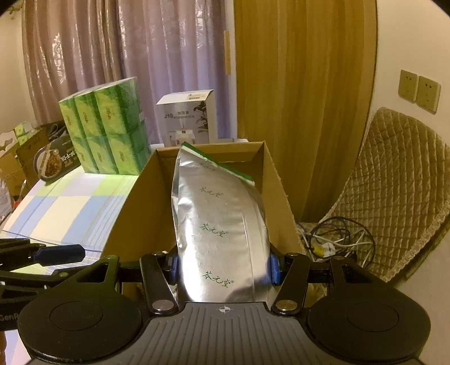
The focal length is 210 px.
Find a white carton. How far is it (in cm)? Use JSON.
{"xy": [185, 110], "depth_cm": 49.1}
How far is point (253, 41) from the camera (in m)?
0.493
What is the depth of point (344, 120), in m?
0.641
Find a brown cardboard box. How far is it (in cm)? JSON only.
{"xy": [143, 228], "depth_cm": 31.2}
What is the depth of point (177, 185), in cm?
13.9
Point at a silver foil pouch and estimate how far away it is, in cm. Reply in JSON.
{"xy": [222, 240], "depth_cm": 11.1}
